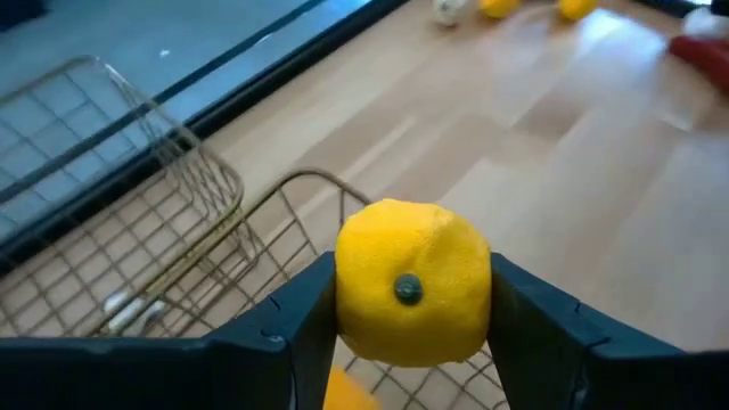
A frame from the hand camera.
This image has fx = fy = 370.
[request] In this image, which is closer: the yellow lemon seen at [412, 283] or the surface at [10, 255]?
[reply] The yellow lemon seen at [412, 283], I think.
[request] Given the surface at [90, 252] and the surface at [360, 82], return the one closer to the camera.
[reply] The surface at [90, 252] is closer to the camera.
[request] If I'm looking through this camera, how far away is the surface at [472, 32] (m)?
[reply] It's roughly 0.483 m from the lens.
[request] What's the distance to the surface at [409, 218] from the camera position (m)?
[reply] It's 0.097 m away.
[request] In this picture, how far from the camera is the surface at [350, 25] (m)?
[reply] Estimated at 0.478 m.
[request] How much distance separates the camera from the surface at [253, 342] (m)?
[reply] 0.059 m from the camera.
